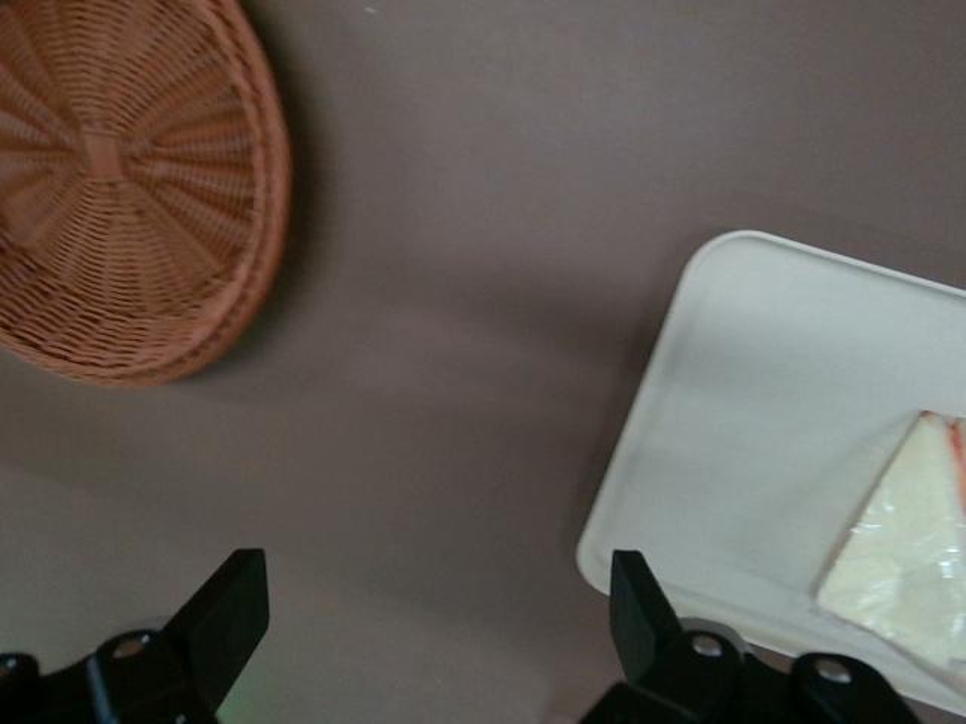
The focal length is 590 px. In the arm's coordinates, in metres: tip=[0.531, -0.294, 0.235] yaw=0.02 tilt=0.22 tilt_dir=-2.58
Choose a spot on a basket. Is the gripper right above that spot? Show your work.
Basket: pixel (145, 165)
Going straight down, the gripper lands at: (534, 351)
Error right in the image ~ -0.253 m
Error up in the image ~ 0.121 m
Image right, in the arm's axes = (cos(yaw), sin(yaw)) = (cos(0.02), sin(0.02)) = (1.000, 0.020)
Image up, in the arm's axes = (-sin(yaw), cos(yaw)) = (-0.020, 1.000)
Move = error right * image right + error up * image up = -0.253 * (1.000, 0.020) + 0.121 * (-0.020, 1.000) = (-0.255, 0.116) m
Target = tip + move = (0.531, -0.294) + (-0.255, 0.116) = (0.276, -0.178) m
Length of the move = sqrt((-0.255)**2 + 0.116**2) = 0.280 m
Lined up (within 0.02 m)? 0.280 >= 0.02, so no
